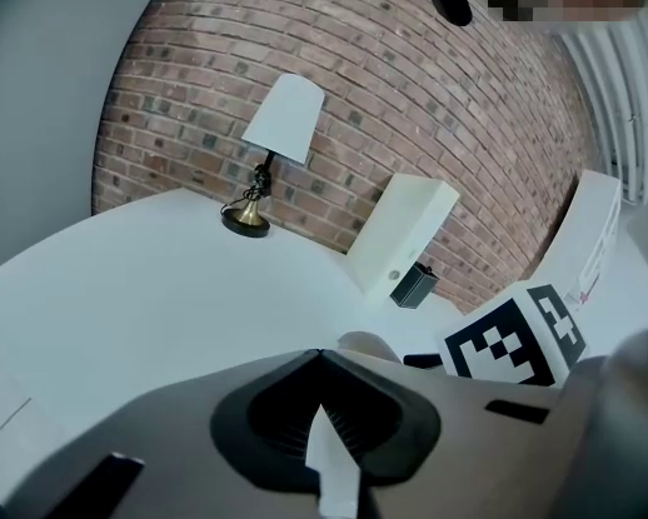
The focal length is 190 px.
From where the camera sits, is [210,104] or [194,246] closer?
[194,246]

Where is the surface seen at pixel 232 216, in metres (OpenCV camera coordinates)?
(-0.237, -0.109, 0.452)

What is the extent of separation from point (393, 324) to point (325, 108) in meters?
0.617

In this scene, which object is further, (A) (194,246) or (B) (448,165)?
(B) (448,165)

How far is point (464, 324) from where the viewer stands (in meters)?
0.097

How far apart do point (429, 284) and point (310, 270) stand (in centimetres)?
33.9

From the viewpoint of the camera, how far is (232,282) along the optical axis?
0.298 metres

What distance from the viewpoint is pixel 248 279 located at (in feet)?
1.065

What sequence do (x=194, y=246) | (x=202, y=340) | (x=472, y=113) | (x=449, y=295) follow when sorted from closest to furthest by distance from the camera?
(x=202, y=340), (x=194, y=246), (x=472, y=113), (x=449, y=295)

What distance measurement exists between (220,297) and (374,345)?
23.2cm

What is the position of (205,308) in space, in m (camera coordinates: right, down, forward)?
(-0.161, 0.067, 0.230)

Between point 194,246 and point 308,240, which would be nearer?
point 194,246

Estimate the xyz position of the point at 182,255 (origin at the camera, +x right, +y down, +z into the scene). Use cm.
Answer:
(-24.8, -0.6, 28.5)

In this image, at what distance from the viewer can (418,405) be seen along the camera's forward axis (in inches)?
2.02

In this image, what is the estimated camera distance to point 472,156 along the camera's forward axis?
0.548 m

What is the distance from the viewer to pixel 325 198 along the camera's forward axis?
23.20 inches

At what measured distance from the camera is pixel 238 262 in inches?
13.89

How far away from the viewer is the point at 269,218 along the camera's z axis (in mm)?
603

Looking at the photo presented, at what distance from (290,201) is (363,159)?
0.875ft

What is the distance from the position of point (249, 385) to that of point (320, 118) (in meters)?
0.618

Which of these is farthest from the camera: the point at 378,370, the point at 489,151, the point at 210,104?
the point at 489,151

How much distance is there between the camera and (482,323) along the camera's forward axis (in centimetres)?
8.8

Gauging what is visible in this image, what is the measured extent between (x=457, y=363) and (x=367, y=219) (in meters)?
0.583
